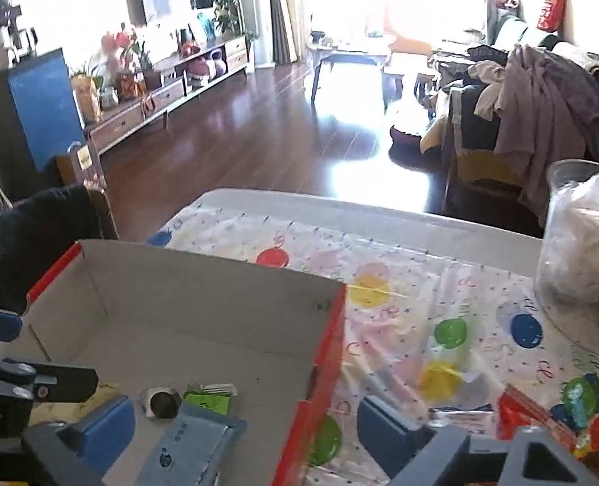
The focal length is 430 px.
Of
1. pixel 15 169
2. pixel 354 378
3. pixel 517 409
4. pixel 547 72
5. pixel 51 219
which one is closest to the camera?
pixel 517 409

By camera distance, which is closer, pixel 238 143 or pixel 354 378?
pixel 354 378

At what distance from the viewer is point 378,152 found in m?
2.647

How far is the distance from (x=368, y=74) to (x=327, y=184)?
1.909 meters

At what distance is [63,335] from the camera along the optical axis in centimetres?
38.1

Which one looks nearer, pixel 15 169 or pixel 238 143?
pixel 15 169

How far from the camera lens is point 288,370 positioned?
39.0cm

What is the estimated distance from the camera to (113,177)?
8.161 feet

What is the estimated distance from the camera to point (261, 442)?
12.92 inches

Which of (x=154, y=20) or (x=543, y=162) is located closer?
(x=543, y=162)

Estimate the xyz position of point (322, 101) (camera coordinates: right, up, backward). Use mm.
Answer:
(215, 1218, -3529)

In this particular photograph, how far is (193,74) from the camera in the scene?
10.994 ft

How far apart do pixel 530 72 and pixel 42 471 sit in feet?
6.644

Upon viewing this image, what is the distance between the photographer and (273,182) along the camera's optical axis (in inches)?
92.58

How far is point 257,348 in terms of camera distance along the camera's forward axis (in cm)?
40.8

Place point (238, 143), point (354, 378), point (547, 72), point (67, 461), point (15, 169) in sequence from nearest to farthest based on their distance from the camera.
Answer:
1. point (67, 461)
2. point (354, 378)
3. point (547, 72)
4. point (15, 169)
5. point (238, 143)

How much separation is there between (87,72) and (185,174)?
106.7 cm

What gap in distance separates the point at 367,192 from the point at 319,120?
112.2cm

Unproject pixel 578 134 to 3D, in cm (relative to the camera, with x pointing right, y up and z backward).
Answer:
(117.8, 49.6, -148.0)

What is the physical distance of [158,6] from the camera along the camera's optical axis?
3.071 meters

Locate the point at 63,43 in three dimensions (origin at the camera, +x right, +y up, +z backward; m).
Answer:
(-1.451, 1.357, -2.242)

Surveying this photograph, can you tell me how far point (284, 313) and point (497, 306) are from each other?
26.1 centimetres

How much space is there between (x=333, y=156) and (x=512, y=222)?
3.868ft
